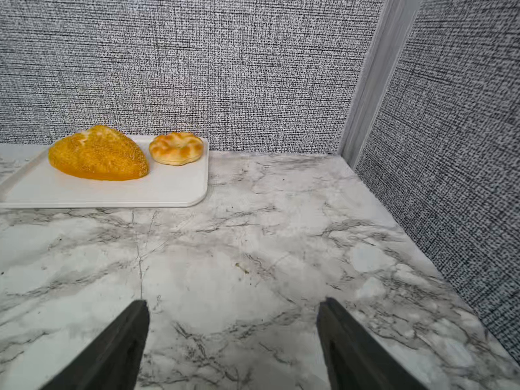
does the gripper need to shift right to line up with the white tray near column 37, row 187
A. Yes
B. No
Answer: B
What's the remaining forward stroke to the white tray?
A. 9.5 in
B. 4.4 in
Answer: A
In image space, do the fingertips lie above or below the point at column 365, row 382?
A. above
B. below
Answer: A
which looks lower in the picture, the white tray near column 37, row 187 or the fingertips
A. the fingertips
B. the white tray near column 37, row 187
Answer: A
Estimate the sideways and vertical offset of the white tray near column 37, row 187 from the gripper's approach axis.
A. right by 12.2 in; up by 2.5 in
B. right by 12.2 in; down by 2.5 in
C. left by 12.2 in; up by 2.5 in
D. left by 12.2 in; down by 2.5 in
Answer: D
